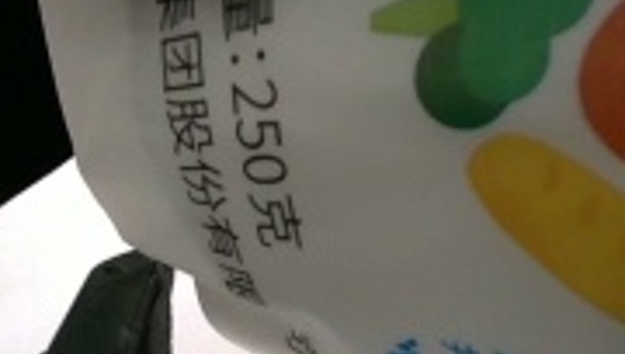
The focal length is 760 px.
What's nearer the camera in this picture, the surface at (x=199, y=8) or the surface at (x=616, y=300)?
The surface at (x=616, y=300).
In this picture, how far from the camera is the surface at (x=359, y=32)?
0.064 m.
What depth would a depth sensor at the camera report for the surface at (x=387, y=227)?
0.068 m.
